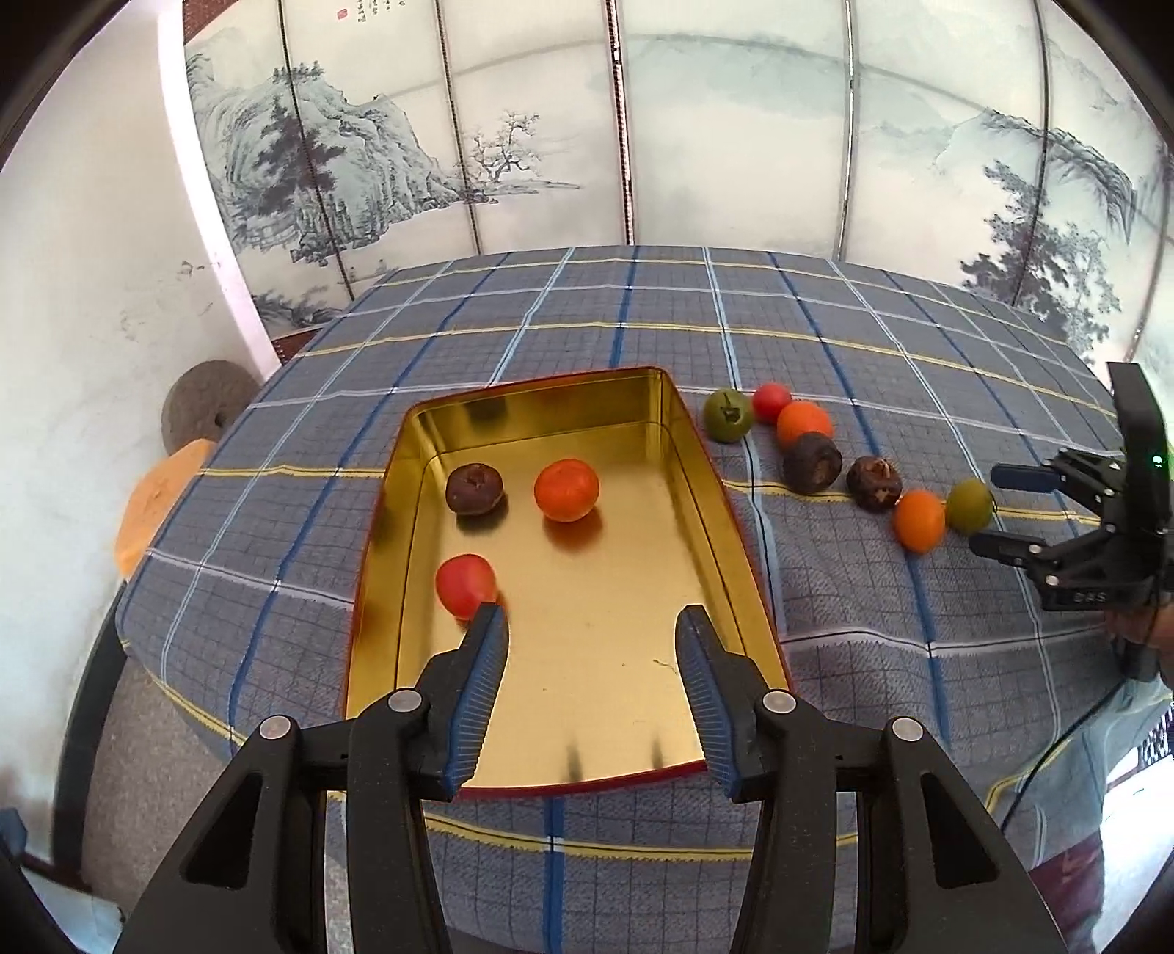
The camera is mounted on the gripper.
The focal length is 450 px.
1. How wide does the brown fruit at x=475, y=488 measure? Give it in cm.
I'd estimate 3.6 cm.
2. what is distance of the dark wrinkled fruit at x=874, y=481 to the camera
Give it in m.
About 0.241 m.
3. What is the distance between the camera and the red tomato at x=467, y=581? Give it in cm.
It's roughly 20.9 cm from the lens.
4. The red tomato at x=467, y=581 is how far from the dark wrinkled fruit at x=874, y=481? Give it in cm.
They're about 24.4 cm apart.
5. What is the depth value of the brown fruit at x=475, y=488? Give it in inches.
The camera is 10.4 in from the brown fruit at x=475, y=488.
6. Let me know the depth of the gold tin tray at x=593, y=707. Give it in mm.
Approximately 192 mm.
